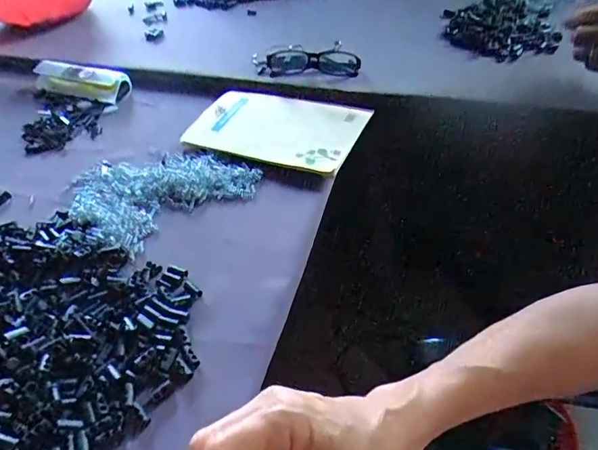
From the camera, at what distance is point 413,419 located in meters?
0.251

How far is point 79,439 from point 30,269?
0.184 m

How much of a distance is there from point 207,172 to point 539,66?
0.516 metres

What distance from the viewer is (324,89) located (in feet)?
2.048

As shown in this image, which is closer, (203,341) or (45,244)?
(203,341)

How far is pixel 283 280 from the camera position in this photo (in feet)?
1.311

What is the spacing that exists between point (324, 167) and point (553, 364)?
0.951ft

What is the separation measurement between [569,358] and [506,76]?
1.522ft

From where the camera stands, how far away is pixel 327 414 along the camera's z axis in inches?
9.02

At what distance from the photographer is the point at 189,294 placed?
394 millimetres

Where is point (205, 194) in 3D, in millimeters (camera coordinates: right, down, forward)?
(-104, -33, 492)

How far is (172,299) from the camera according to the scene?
0.390 meters

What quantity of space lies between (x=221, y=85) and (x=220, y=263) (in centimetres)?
32.9

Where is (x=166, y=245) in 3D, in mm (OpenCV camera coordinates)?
(-132, 21, 439)

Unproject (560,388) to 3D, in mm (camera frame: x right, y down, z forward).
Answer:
(180, 112, 304)

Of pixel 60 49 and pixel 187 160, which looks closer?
pixel 187 160

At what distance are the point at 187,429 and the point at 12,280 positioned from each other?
228 mm

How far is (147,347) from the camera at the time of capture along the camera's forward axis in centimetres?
35.6

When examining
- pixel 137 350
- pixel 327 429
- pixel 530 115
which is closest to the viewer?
pixel 327 429

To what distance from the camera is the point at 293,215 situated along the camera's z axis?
1.496 feet

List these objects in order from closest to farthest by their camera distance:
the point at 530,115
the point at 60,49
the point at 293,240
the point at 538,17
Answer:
the point at 293,240 < the point at 530,115 < the point at 538,17 < the point at 60,49

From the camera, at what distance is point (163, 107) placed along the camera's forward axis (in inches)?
24.23

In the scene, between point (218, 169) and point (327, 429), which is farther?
point (218, 169)
